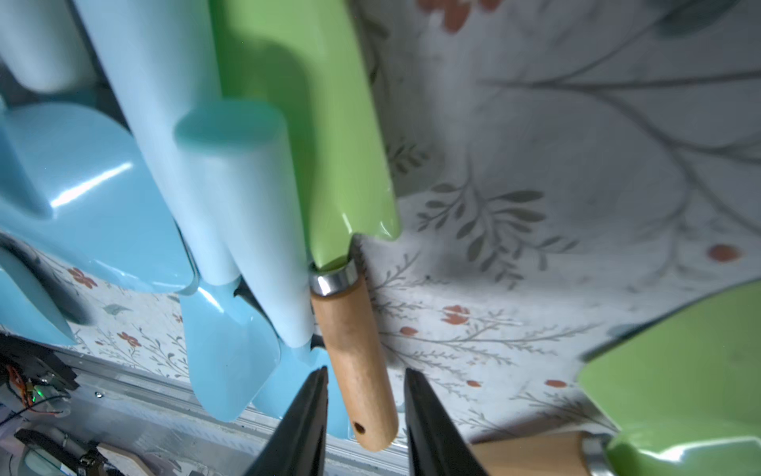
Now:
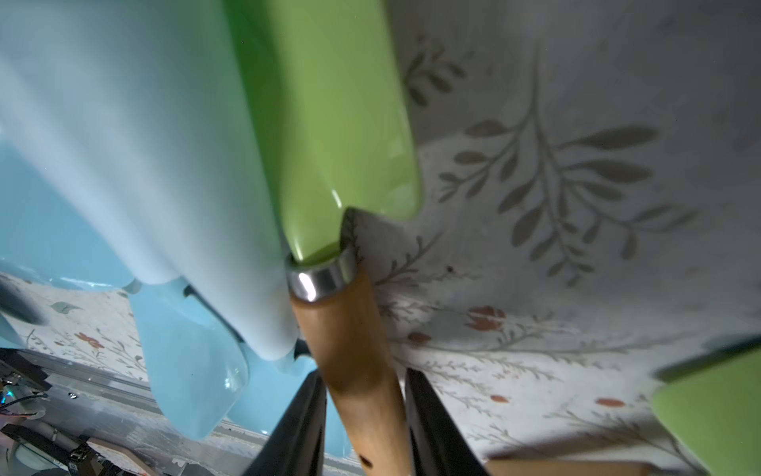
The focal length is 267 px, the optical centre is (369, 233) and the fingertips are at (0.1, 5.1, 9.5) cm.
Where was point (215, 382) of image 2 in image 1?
[246, 368]
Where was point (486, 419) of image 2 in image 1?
[465, 404]
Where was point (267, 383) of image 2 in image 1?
[287, 370]
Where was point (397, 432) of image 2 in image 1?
[384, 401]
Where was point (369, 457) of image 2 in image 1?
[362, 423]
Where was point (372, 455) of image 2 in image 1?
[365, 421]
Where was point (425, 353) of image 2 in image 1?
[413, 344]
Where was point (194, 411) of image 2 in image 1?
[226, 397]
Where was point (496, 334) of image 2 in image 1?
[464, 327]
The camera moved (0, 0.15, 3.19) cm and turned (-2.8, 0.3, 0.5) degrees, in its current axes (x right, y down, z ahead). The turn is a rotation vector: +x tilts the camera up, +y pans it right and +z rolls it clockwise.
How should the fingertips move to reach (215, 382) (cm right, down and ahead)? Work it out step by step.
Match in image 1: (246, 368)
Lens distortion: small
Corrected for the turn = (246, 368) rotated by (2.8, -0.3, -0.5) degrees = (248, 353)
Shift in x = 248 - 215 = 33 px
Pixels from centre = 248 - 369 = -121 px
Depth = (focal length * move right - pixels from centre * move ahead) / shift = (267 * 0 - (-121) * 3.19) / 33 = (0 - (-385.99)) / 33 = 385.99 / 33 = 11.7 cm
Right of the camera: about -6.8 cm
Down from the camera: about 6.1 cm
Offset = (right, down, depth) - fingertips = (-6.8, 6.1, 11.7) - (0.1, 5.1, 9.5) = (-6.9, 1.0, 2.2) cm
Between the fingers? no
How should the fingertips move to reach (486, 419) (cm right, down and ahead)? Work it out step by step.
Match in image 1: (465, 404)
Lens distortion: small
Corrected for the turn = (465, 404) rotated by (2.8, -0.3, -0.5) degrees = (462, 385)
Shift in y = 385 - 419 = -34 px
Pixels from centre = 385 - 233 = 152 px
Depth = (focal length * move down - pixels from centre * move ahead) / shift = (267 * 0.15 - 152 * 3.19) / (-34) = (40.05 - 484.88) / (-34) = -444.83 / (-34) = 13.1 cm
Right of the camera: about 5.8 cm
Down from the camera: about 8.5 cm
Offset = (right, down, depth) - fingertips = (5.8, 8.5, 13.1) - (0.1, 5.1, 9.5) = (5.7, 3.4, 3.6) cm
Between the fingers? no
